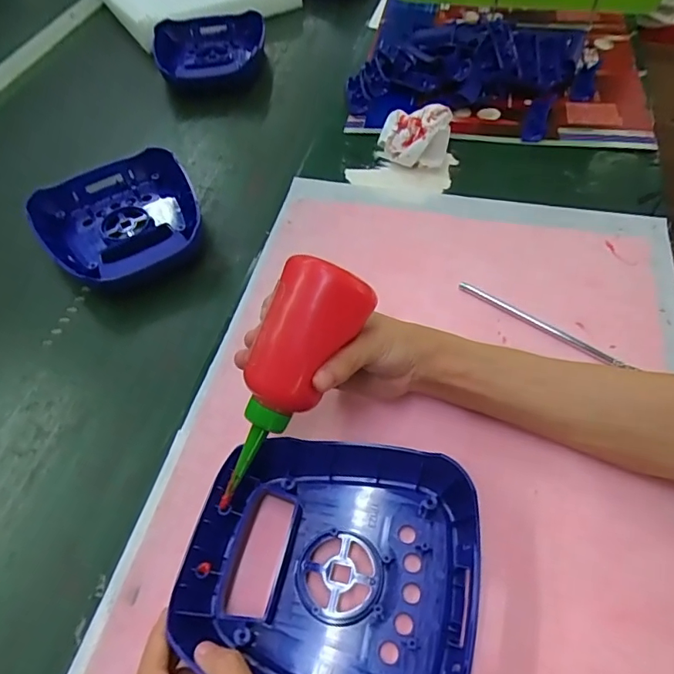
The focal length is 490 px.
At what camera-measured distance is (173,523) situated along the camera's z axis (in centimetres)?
35.3

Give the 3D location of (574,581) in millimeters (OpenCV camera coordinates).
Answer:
(156, 161, 324)

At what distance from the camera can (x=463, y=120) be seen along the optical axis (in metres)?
0.615

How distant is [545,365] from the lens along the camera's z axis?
1.214 ft

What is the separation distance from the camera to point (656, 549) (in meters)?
0.332

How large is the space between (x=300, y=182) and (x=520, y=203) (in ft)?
0.800

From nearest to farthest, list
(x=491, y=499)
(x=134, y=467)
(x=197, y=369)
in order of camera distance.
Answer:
1. (x=491, y=499)
2. (x=134, y=467)
3. (x=197, y=369)

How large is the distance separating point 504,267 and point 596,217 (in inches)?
4.88

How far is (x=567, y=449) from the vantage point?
0.371m

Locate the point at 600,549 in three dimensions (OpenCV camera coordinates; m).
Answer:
(0.178, 0.144, 0.334)

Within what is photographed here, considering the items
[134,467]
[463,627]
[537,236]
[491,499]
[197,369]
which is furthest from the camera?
[537,236]

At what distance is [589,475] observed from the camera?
363 mm

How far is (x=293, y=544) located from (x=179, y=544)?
0.080m

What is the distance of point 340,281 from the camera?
0.998 ft

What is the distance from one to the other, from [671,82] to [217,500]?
113.4 cm

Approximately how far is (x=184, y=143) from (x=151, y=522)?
48.8 centimetres

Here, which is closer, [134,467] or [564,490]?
[564,490]

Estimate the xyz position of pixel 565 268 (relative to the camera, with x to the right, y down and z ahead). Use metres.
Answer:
(0.223, -0.067, 0.482)

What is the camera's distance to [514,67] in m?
0.625

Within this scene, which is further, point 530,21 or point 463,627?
point 530,21

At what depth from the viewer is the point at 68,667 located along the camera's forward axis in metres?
0.312

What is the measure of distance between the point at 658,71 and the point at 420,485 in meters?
1.003

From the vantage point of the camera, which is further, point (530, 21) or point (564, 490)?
point (530, 21)
